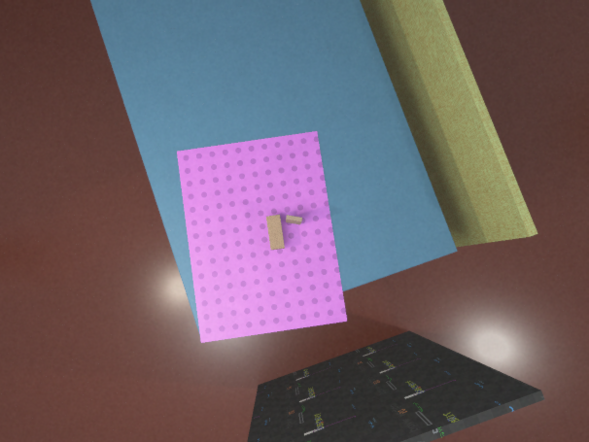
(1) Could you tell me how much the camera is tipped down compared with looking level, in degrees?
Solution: 83 degrees
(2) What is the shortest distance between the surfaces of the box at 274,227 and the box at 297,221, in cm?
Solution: 1.1 cm
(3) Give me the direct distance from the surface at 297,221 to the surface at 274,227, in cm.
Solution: 5.9 cm
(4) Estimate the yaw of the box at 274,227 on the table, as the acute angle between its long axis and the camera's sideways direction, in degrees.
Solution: 82 degrees
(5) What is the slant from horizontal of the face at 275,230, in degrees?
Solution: 0 degrees
